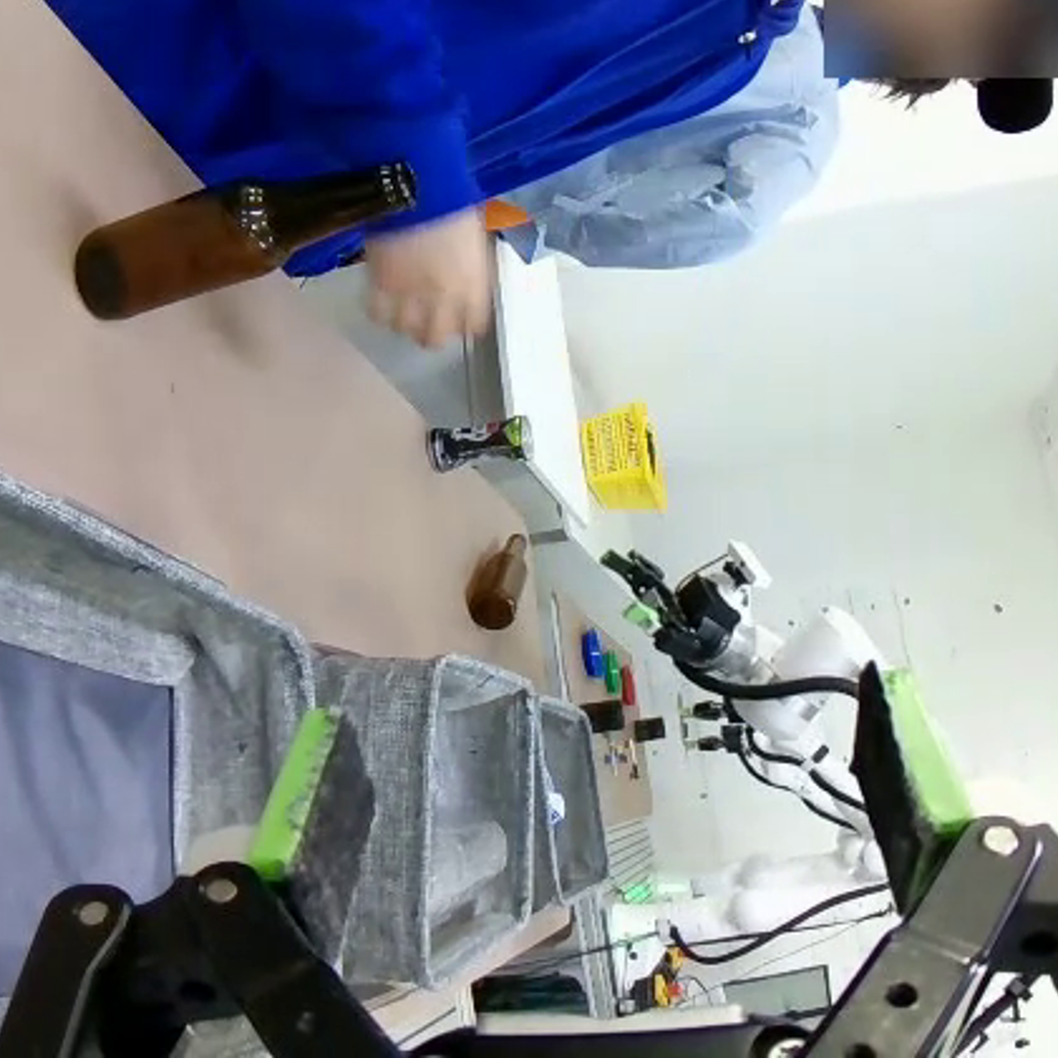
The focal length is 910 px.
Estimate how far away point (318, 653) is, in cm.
63.1
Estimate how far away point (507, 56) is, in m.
0.606
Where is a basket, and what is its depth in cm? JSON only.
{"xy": [620, 442], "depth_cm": 244.7}
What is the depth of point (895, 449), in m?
3.811
